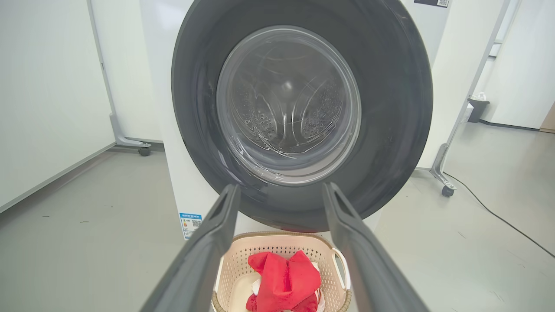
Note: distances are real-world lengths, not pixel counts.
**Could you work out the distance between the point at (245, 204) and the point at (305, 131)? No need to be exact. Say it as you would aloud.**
Twenty-two centimetres

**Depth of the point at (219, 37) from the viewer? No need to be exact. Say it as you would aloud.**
Thirty-seven centimetres

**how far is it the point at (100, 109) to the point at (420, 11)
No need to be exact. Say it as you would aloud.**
One hundred thirty-one centimetres

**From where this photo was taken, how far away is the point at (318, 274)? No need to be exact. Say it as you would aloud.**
Forty-five centimetres

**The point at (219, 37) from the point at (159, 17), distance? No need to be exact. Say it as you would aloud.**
Twelve centimetres

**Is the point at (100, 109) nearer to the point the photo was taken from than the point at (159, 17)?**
No

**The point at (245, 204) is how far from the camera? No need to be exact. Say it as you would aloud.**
Forty-five centimetres

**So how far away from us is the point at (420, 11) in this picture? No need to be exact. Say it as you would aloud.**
Thirty-six centimetres

